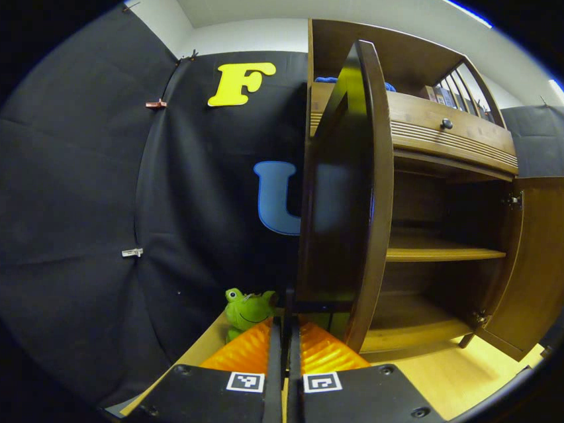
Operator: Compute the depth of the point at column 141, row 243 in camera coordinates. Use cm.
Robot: 73.9 centimeters
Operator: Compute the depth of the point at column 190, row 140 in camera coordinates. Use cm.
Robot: 79.3 centimeters
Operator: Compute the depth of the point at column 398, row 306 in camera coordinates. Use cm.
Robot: 60.7 centimeters
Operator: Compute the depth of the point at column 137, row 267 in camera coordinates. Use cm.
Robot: 71.7 centimeters
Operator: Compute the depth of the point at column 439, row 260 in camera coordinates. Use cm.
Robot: 33.5 centimeters
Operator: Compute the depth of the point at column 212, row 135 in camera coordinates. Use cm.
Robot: 79.5 centimeters
